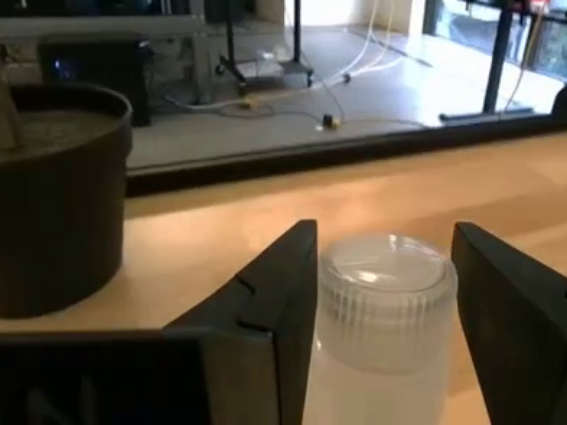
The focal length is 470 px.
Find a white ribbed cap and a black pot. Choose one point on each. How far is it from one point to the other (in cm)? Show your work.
White ribbed cap: at (388, 280), depth ~ 10.0 cm
Black pot: at (13, 224), depth ~ 21.5 cm
Difference across the image ~ 16.4 cm
Depth difference = 21.5 - 10.0 = 11.5 cm
Straight-line distance = sqrt(difference across the image**2 + depth difference**2) = sqrt(16.4**2 + 11.5**2) = 20.0 cm
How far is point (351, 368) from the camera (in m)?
0.100
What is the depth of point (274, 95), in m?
3.235
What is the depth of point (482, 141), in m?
0.514
